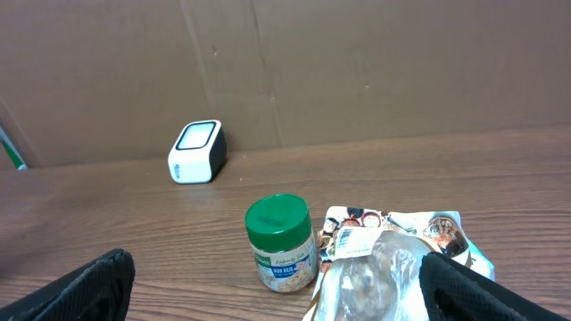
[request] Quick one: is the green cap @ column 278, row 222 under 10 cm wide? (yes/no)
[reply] Yes
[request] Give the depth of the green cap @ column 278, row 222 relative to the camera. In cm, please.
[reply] Approximately 27.8 cm
